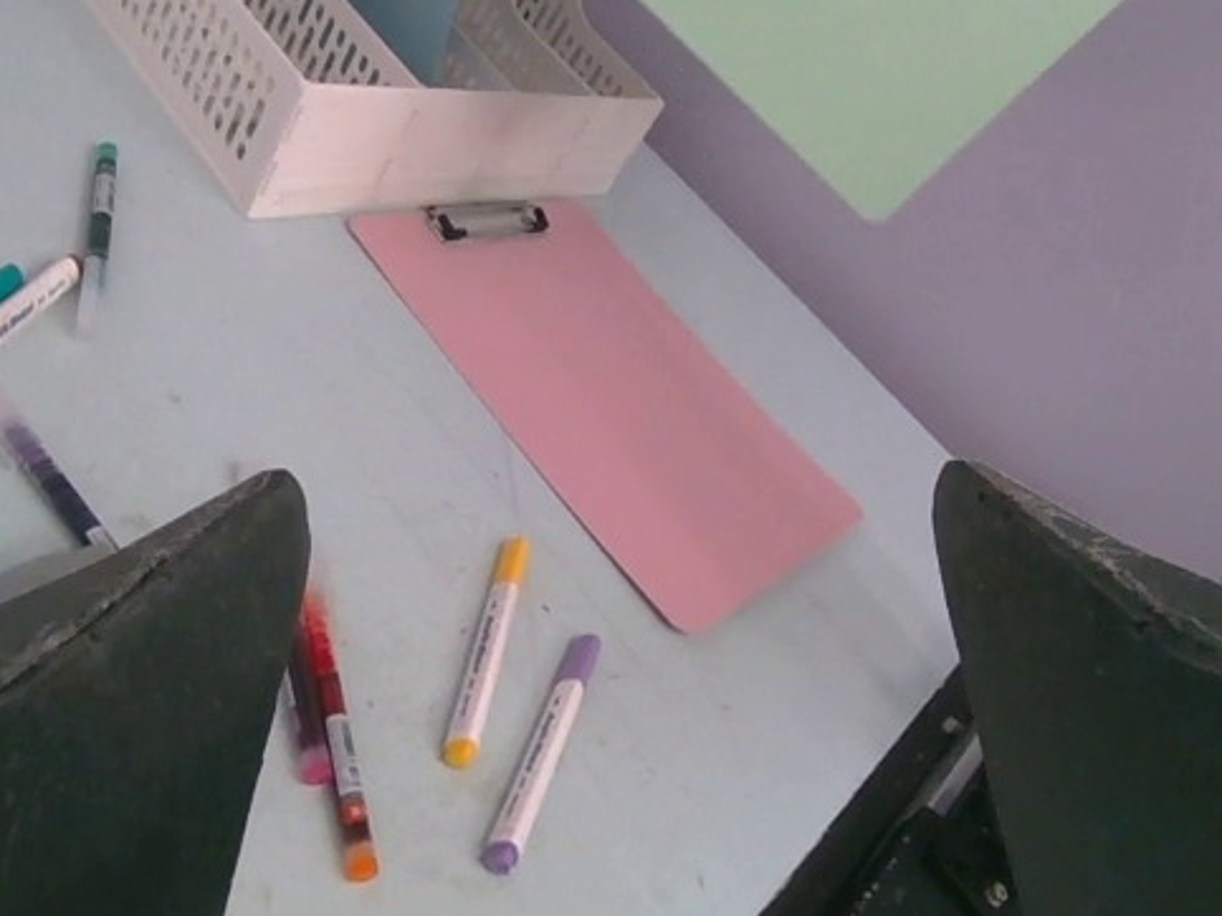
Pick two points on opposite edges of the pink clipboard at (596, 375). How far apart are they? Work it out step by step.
Actual span ≈ 27.9 cm
Edge pixels: (478, 241), (776, 579)
Span in pixels = √((776 − 478)² + (579 − 241)²) = 451 px
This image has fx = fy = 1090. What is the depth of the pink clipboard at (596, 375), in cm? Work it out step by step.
Distance from the camera = focal length × actual span ÷ span in pixels = 1090 × 27.9 ÷ 451 = 67.4 cm
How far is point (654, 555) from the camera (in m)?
0.574
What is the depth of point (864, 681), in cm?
59.7
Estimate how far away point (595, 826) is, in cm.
43.9
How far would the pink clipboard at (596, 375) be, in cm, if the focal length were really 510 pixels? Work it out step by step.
Distance from the camera = focal length × actual span ÷ span in pixels = 510 × 27.9 ÷ 451 = 31.5 cm
